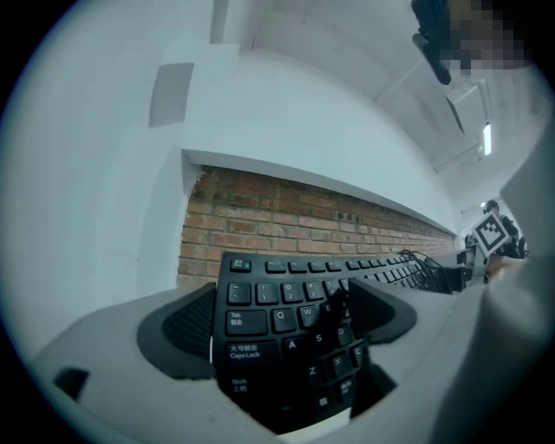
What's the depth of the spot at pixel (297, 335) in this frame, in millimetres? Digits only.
69
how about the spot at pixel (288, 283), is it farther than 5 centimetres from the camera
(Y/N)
Y
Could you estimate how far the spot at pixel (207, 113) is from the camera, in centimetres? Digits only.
38.2
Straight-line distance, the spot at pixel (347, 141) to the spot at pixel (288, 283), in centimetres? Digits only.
75.6
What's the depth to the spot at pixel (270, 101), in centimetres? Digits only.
47.9
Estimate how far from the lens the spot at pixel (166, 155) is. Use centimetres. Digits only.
29.1
